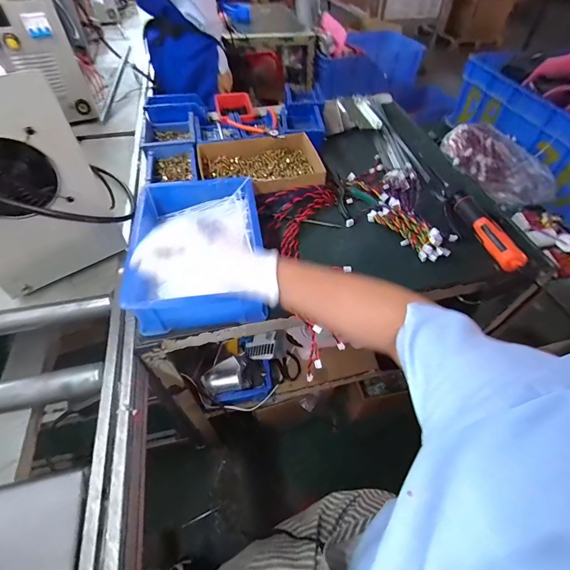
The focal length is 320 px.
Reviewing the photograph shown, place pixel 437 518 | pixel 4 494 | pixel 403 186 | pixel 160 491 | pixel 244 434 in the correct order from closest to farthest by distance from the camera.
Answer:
pixel 437 518 → pixel 4 494 → pixel 403 186 → pixel 244 434 → pixel 160 491

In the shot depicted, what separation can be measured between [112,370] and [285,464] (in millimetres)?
768

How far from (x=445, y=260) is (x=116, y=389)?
0.612 m

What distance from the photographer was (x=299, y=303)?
1.258ft

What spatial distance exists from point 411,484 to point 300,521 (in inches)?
13.78

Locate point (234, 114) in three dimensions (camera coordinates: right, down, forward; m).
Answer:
(-0.130, -0.437, 0.822)

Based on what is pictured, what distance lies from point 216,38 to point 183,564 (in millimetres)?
1448

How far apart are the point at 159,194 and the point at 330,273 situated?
1.315ft

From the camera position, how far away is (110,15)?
5.692 ft

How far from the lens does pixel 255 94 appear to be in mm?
2011

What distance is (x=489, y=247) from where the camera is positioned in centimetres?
61.7

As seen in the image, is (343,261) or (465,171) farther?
(465,171)

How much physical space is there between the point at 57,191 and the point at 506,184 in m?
0.938

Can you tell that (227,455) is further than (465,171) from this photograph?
Yes

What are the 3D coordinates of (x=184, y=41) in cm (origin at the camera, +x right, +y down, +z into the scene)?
(-31.6, -76.4, 100.5)

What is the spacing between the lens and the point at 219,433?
3.428ft

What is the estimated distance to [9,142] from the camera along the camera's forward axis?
41.5 centimetres

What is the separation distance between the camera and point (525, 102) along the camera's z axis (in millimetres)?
793

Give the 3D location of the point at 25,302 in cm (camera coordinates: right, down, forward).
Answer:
(-43.8, 3.0, 54.0)

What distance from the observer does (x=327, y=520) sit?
1.610 ft

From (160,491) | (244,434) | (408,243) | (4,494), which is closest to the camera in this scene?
(4,494)

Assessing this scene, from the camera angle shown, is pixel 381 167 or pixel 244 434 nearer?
pixel 381 167

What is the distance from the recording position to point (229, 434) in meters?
1.051
